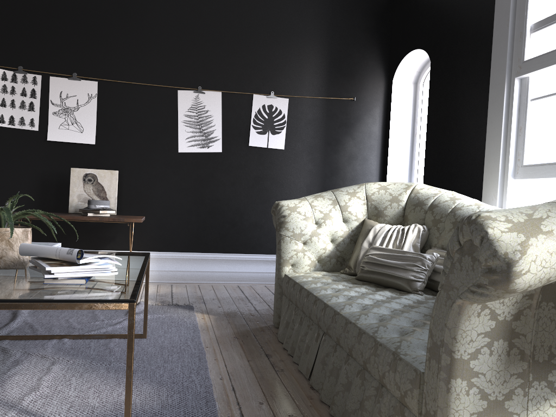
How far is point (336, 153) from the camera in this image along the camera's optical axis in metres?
5.56

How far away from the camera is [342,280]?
310cm

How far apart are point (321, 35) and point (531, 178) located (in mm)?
3070

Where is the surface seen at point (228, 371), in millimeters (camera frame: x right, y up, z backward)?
(-268, -836, -2630)

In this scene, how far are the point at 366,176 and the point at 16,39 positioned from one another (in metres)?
3.95

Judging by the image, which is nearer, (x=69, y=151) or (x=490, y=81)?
(x=490, y=81)

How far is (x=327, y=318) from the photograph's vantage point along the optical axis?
2446 mm

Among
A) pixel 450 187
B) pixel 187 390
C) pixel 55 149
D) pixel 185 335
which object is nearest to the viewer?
pixel 187 390

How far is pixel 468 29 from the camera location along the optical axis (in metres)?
4.18

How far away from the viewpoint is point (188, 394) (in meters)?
2.28

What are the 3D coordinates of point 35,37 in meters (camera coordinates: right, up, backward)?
(-2.42, 1.80, -4.80)

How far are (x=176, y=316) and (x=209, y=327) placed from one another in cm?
37

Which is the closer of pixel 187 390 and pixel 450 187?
pixel 187 390

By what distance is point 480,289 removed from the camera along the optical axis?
124 cm

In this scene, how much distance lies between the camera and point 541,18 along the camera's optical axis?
10.6 ft

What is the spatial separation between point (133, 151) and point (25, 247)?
3.16 meters

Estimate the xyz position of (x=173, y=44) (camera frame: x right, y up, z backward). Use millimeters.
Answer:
(-1106, 1840, -5093)

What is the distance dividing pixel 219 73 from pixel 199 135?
711 mm

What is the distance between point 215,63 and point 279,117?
2.95 ft

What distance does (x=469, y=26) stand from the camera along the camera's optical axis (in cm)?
416

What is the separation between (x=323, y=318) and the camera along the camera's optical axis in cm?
251

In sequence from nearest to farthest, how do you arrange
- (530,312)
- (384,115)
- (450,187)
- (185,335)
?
(530,312) < (185,335) < (450,187) < (384,115)

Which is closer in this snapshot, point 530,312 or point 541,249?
point 541,249
